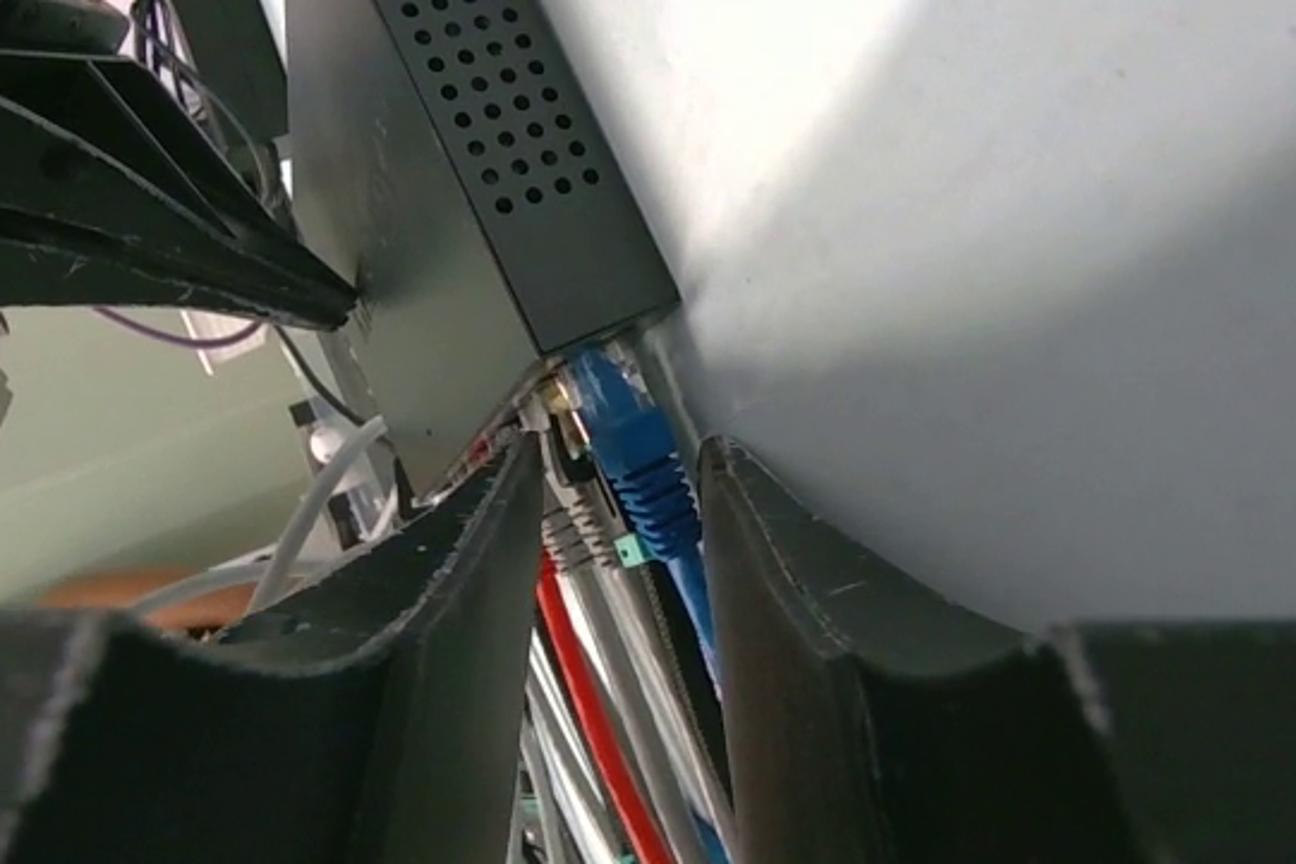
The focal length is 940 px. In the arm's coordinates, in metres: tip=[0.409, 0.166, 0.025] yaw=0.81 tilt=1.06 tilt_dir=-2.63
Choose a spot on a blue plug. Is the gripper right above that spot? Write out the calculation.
Blue plug: pixel (633, 436)
Going straight down, the gripper lands at: (636, 447)
Offset right in the picture ≈ -0.004 m
Offset up in the picture ≈ -0.001 m
Picture right, in the arm's axes = (cos(yaw), sin(yaw)) = (cos(0.81), sin(0.81)) = (0.689, 0.724)
Picture up, in the arm's axes = (-sin(yaw), cos(yaw)) = (-0.724, 0.689)
Move = offset right × picture right + offset up × picture up = -0.004 × (0.689, 0.724) + (-0.001) × (-0.724, 0.689) = (-0.002, -0.004) m
Goal = tip + move = (0.409, 0.166) + (-0.002, -0.004) = (0.407, 0.162) m
Distance to move = √((-0.002)² + (-0.004)²) = 0.004 m
Lined up (within 0.02 m)? 0.004 < 0.02, so yes
